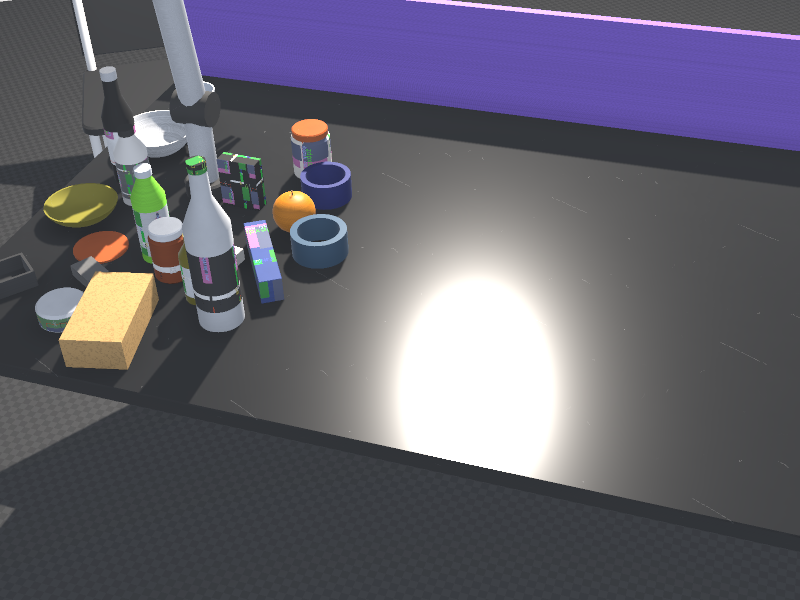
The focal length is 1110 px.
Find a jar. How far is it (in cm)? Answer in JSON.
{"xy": [166, 248], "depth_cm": 186.3}
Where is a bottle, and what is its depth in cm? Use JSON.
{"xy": [127, 158], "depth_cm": 205.3}
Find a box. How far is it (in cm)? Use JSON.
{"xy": [263, 262], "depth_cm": 188.0}
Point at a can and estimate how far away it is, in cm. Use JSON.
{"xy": [57, 308], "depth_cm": 181.4}
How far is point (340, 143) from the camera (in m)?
2.283
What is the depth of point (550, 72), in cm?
227.0
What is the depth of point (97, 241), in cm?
202.0
